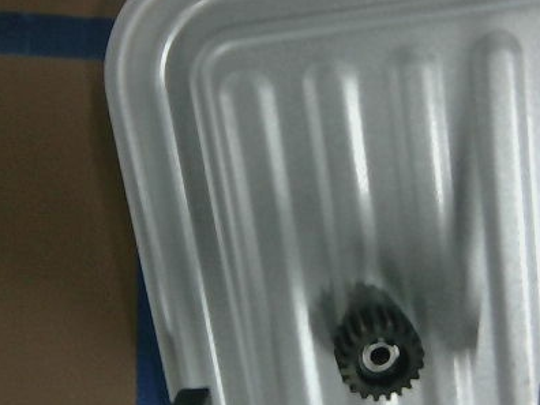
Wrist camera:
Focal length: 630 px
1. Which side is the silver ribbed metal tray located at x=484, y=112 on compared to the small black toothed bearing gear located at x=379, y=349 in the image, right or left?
Right
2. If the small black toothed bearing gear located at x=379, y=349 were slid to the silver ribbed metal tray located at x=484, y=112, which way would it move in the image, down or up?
Up
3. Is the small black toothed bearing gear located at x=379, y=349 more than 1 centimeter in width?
Yes
